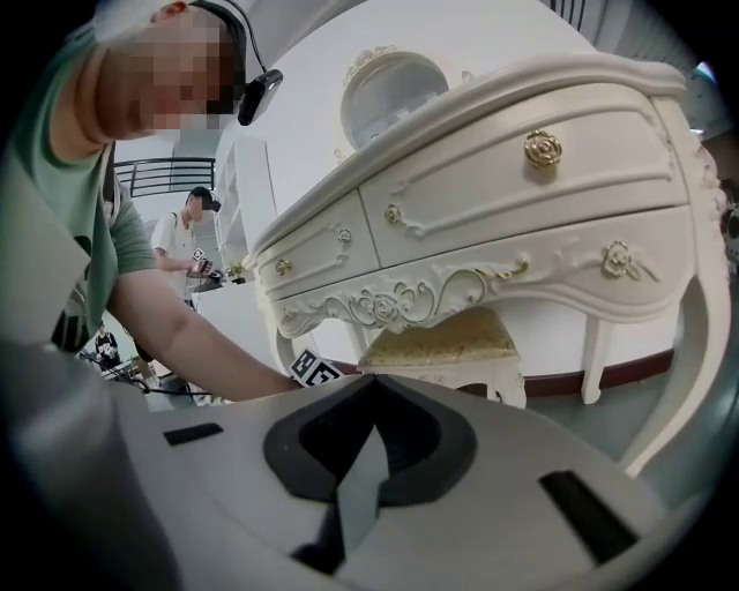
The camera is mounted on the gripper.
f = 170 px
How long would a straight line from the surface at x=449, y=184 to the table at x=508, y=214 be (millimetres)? 64 millimetres
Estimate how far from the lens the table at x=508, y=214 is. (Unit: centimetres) 12.7 centimetres
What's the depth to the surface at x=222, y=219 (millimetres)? 1363 millimetres
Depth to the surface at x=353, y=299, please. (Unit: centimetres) 26.6 centimetres
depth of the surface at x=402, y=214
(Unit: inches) 7.6 inches
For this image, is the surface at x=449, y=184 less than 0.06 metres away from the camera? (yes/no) no
